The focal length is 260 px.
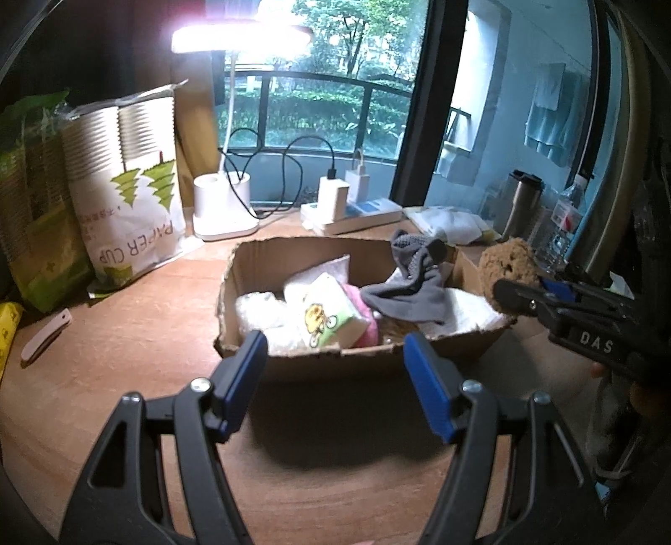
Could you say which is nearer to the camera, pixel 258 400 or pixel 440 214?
pixel 258 400

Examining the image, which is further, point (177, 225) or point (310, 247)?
point (177, 225)

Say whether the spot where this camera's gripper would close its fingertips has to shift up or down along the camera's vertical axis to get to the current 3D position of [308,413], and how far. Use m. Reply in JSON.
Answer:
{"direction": "down", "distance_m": 0.078}

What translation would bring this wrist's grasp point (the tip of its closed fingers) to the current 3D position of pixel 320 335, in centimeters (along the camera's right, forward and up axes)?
(-0.9, 4.5, -1.1)

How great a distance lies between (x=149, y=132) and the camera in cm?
19.4

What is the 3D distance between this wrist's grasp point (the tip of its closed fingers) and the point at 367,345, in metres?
0.066

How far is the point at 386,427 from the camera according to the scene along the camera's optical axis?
0.178 m

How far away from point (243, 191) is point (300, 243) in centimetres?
18.2

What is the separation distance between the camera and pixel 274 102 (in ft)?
1.492

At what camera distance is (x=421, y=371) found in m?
0.092

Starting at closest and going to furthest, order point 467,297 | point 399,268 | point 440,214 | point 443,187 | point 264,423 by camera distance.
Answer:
point 264,423
point 467,297
point 399,268
point 440,214
point 443,187

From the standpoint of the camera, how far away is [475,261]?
41.0cm

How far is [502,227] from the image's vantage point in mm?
473

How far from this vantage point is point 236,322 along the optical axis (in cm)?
19.2

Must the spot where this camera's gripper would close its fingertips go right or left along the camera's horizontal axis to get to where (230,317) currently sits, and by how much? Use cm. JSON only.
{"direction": "left", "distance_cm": 7.6}

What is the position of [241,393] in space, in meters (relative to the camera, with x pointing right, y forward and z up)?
(-0.033, 0.081, -0.044)

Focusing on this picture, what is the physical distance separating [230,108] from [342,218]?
0.809 feet

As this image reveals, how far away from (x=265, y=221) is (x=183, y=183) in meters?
0.170

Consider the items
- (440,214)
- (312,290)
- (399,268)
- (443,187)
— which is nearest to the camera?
(312,290)

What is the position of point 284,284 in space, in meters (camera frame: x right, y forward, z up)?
(-0.053, 0.272, -0.015)

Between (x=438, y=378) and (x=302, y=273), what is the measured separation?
202 millimetres

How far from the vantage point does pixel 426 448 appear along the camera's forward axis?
0.534 ft

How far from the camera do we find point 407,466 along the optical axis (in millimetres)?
150

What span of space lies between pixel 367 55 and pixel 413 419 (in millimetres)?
647

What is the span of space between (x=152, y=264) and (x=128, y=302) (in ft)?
0.211

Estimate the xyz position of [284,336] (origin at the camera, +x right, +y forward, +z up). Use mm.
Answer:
(-37, 188, -50)

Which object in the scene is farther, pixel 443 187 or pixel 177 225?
pixel 443 187
